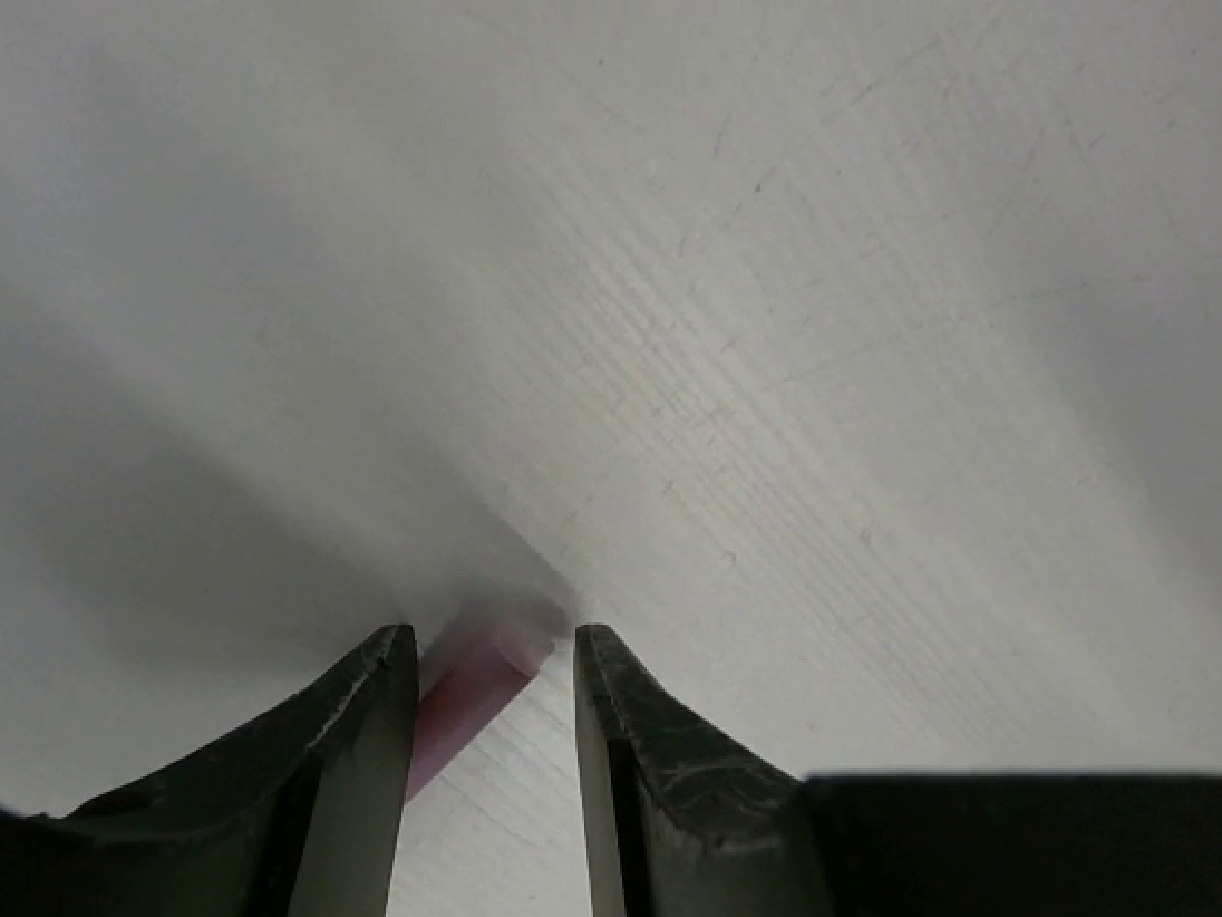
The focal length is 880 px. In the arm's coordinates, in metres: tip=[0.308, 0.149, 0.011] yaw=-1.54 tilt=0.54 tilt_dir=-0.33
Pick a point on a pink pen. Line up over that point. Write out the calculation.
Pink pen: at (476, 672)
Where the gripper would land: (491, 642)
Gap right in the image ≈ -0.004 m
Gap up in the image ≈ -0.002 m
Image right, in the arm's axes = (cos(yaw), sin(yaw)) = (cos(-1.54), sin(-1.54)) = (0.031, -1.000)
Image up, in the arm's axes = (-sin(yaw), cos(yaw)) = (1.000, 0.031)
Move = gap right × image right + gap up × image up = -0.004 × (0.031, -1.000) + (-0.002) × (1.000, 0.031) = (-0.002, 0.004) m
Goal = tip + move = (0.308, 0.149) + (-0.002, 0.004) = (0.306, 0.153) m
Length of the move = √((-0.002)² + 0.004²) = 0.004 m
Already lined up (within 0.02 m)? 0.004 < 0.02, so yes
